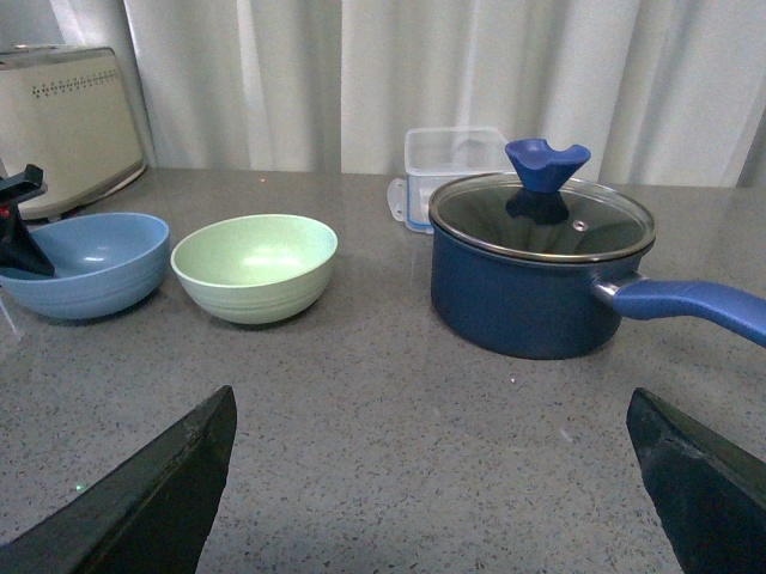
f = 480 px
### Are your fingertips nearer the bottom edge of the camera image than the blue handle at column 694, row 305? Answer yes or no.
Yes.

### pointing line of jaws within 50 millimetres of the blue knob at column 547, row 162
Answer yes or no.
No.

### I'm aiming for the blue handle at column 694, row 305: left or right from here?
Right, I think.

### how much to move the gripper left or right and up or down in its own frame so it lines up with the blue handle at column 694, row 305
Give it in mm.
In gripper coordinates, pointing the fingers straight at the blue handle at column 694, row 305 calls for a shift of 160 millimetres to the right and 65 millimetres down.

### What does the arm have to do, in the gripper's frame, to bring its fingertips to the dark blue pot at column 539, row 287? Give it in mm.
Move 94 millimetres to the right, 85 millimetres down and 199 millimetres forward.

